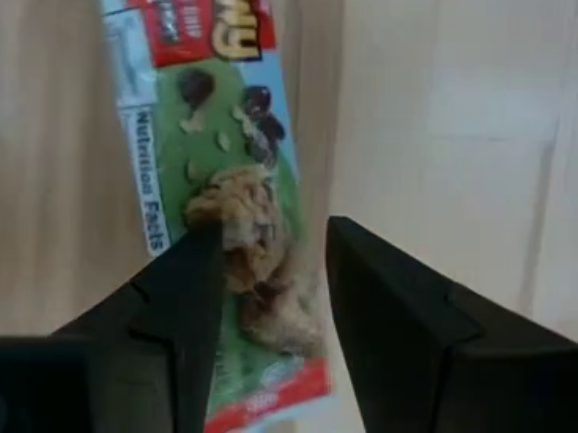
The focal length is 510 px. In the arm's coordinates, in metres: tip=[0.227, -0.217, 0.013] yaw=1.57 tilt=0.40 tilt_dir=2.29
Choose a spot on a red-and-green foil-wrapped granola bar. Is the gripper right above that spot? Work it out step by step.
Red-and-green foil-wrapped granola bar: at (203, 166)
Spot straight below the gripper: (279, 243)
Error right in the picture ≈ -0.017 m
Error up in the picture ≈ 0.018 m
Picture right, in the arm's axes = (cos(yaw), sin(yaw)) = (cos(1.57), sin(1.57)) = (0.001, 1.000)
Picture up, in the arm's axes = (-sin(yaw), cos(yaw)) = (-1.000, 0.001)
Move = error right * picture right + error up * picture up = -0.017 * (0.001, 1.000) + 0.018 * (-1.000, 0.001) = (-0.018, -0.017) m
Target = tip + move = (0.227, -0.217) + (-0.018, -0.017) = (0.209, -0.234) m
Length of the move = sqrt((-0.018)^2 + (-0.017)^2) = 0.025 m
Lined up (within 0.02 m)? 0.025 >= 0.02, so no
